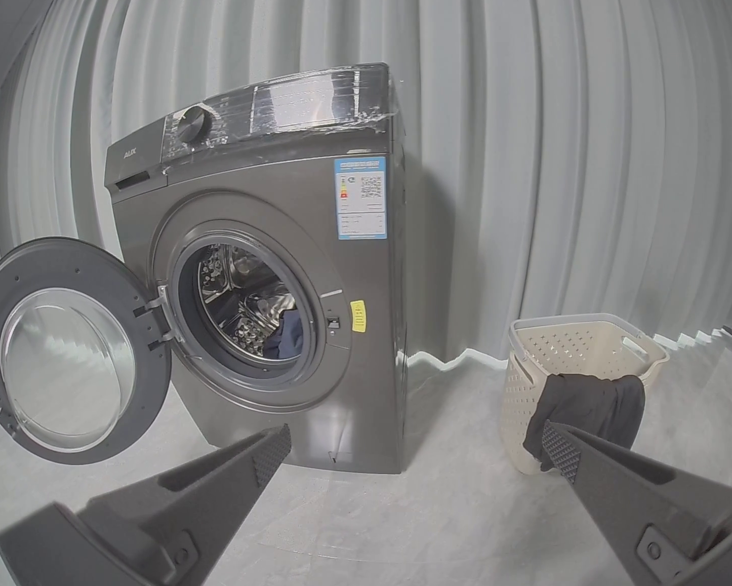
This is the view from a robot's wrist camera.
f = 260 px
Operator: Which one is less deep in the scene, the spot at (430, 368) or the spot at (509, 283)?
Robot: The spot at (509, 283)
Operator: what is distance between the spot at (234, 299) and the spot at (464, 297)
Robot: About 78.5 cm
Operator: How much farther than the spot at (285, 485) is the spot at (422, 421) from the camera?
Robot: About 16.4 cm
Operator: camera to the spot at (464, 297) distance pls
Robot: About 92.6 cm
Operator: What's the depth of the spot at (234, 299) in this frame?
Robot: About 78.8 cm
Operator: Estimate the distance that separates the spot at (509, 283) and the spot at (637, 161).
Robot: About 74.4 cm
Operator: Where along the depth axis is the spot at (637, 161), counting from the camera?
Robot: About 60.8 cm
